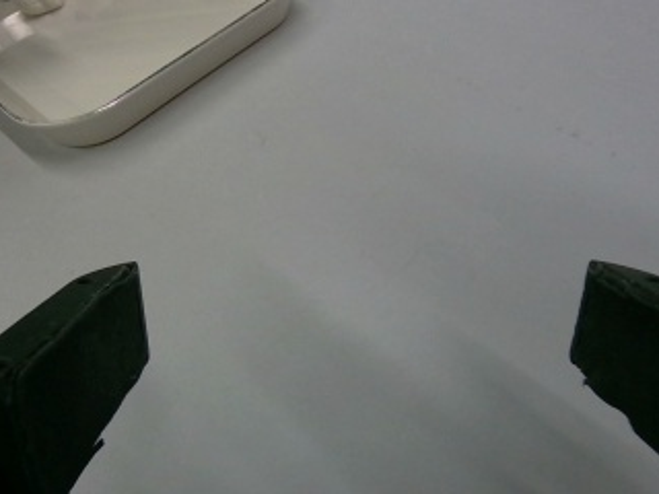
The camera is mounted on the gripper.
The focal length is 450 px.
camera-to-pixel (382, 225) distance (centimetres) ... 15
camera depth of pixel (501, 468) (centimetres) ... 11
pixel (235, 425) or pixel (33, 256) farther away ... pixel (33, 256)
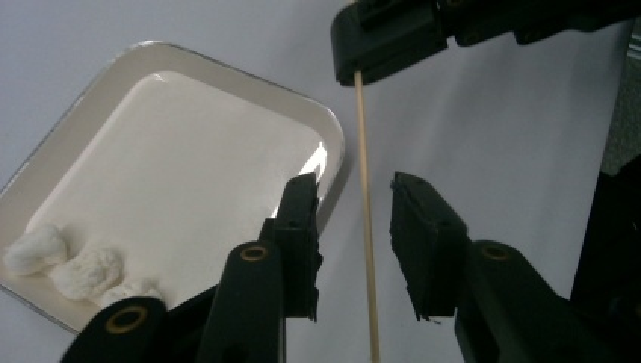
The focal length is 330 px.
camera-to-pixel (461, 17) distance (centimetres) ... 12
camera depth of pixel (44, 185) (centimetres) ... 18
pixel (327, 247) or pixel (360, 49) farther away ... pixel (327, 247)
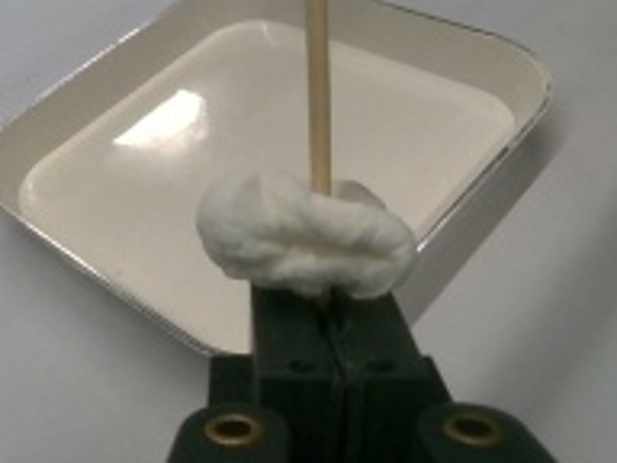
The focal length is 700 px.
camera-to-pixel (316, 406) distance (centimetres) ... 8
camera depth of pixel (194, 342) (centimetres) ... 18
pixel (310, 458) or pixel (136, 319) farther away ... pixel (136, 319)
